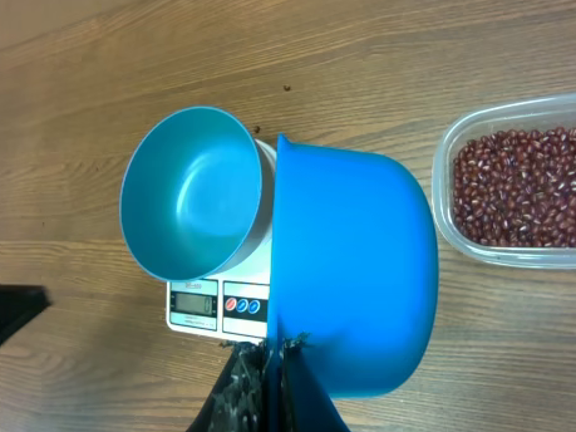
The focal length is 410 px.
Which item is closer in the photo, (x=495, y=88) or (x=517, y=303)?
(x=517, y=303)

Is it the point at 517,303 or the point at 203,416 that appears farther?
the point at 517,303

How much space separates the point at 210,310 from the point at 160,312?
0.290ft

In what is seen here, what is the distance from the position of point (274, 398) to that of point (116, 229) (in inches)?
20.81

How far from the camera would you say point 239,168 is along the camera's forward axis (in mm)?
434

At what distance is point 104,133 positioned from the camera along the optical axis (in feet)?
1.957

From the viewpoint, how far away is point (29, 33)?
2.334 feet

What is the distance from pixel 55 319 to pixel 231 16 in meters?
0.485

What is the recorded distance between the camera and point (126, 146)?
571 millimetres

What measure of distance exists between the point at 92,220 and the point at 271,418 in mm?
573

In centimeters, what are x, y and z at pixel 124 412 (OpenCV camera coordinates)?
(-19.9, 24.0, 49.0)

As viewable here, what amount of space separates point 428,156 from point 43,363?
0.579 meters

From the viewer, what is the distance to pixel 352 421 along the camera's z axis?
37.5 cm

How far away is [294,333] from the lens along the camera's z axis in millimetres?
94

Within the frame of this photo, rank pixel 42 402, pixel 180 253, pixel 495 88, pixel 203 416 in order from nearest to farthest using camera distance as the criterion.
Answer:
pixel 203 416 < pixel 495 88 < pixel 180 253 < pixel 42 402

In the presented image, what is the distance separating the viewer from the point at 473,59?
1.265ft

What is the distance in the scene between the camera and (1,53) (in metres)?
0.772

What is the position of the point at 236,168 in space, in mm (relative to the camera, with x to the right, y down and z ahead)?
(-55, -50, 435)

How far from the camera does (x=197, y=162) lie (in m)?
0.446

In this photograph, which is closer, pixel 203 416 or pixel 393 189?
pixel 203 416

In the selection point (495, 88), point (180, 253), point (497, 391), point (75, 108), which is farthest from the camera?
point (75, 108)

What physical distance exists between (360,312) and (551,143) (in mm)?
289

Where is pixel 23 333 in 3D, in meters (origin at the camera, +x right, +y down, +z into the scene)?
(-0.398, 0.176, 0.599)
